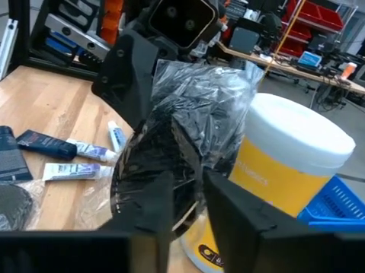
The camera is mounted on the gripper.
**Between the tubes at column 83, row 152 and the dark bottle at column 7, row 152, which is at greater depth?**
The tubes

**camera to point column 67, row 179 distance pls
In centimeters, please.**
~35.7 centimeters

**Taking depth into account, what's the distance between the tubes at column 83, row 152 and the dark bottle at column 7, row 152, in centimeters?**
~10.8 centimeters

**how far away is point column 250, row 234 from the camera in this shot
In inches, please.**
~2.5 inches

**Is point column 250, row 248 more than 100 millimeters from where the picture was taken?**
No

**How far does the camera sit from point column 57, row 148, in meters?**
~0.376 meters

